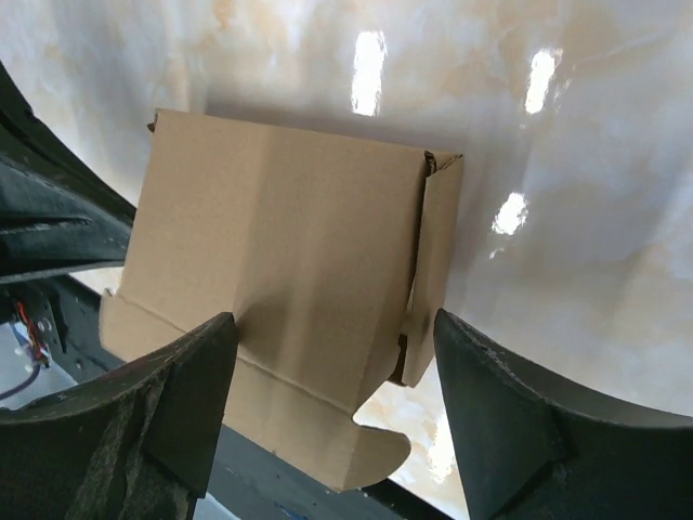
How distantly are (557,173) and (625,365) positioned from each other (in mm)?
67

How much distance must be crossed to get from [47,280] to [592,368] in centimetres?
43.6

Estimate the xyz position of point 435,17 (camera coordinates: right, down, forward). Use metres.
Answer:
(0.028, -0.077, 0.131)

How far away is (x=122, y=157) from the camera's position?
10.05 inches

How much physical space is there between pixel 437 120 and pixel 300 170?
0.162 feet

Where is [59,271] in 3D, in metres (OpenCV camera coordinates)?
(-0.133, 0.004, 0.194)

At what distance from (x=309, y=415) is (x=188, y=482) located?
0.045 metres

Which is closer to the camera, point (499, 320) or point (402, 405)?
point (499, 320)

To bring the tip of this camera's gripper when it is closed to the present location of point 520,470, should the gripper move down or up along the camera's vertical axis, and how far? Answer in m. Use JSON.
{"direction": "down", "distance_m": 0.018}

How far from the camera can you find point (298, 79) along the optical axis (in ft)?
0.548

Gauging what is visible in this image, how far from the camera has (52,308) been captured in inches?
15.36

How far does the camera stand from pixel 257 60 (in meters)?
0.175

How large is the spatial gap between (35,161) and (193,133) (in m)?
0.068

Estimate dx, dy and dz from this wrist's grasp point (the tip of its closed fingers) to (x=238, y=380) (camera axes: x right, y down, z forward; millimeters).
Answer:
(-34, 21, 1)

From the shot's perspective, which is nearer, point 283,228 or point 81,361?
point 283,228

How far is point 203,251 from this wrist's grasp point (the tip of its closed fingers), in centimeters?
5.8

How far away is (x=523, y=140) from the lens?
0.427ft

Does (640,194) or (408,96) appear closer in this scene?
(640,194)

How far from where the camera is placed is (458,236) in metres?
0.153

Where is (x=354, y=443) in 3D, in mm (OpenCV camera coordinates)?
(3, 55, 130)

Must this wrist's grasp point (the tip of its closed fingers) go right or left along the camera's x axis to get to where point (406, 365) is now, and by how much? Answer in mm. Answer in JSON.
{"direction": "right", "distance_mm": 24}

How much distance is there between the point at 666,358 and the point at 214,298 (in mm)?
151

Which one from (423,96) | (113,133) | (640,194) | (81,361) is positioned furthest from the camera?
(81,361)

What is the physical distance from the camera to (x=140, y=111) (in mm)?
230

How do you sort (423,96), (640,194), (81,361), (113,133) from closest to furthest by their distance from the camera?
(640,194)
(423,96)
(113,133)
(81,361)

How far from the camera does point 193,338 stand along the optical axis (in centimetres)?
11.2

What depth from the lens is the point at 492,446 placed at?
0.300 ft
